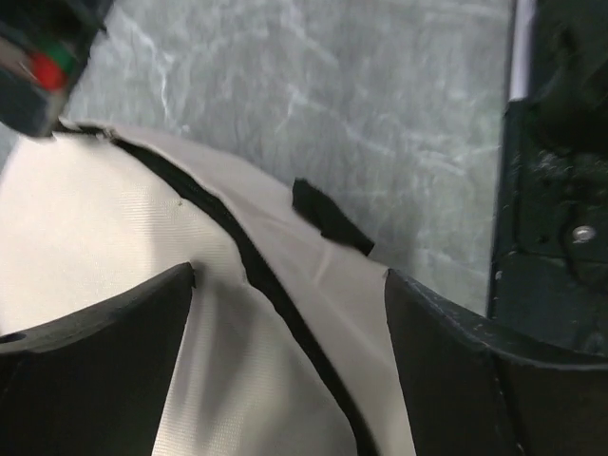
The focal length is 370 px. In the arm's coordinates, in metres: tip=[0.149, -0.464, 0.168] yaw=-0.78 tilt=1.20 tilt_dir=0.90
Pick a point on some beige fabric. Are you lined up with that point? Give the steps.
Beige fabric: pixel (98, 222)
Where the gripper would land if lowered straight down: (344, 309)
Gap right in the picture: about -0.093 m
Gap up in the picture: about 0.026 m
Picture right, in the arm's axes = (cos(yaw), sin(yaw)) = (cos(-0.78), sin(-0.78)) = (0.711, -0.703)
Picture up, in the arm's axes = (-sin(yaw), cos(yaw)) = (0.703, 0.711)
Move = gap right * picture right + gap up * picture up = -0.093 * (0.711, -0.703) + 0.026 * (0.703, 0.711) = (-0.048, 0.084) m
New position = tip + move = (0.149, -0.464) + (-0.048, 0.084) = (0.101, -0.380) m
Length of the move = sqrt((-0.048)^2 + 0.084^2) = 0.097 m
Lined up (within 0.02 m)? 0.097 >= 0.02, so no
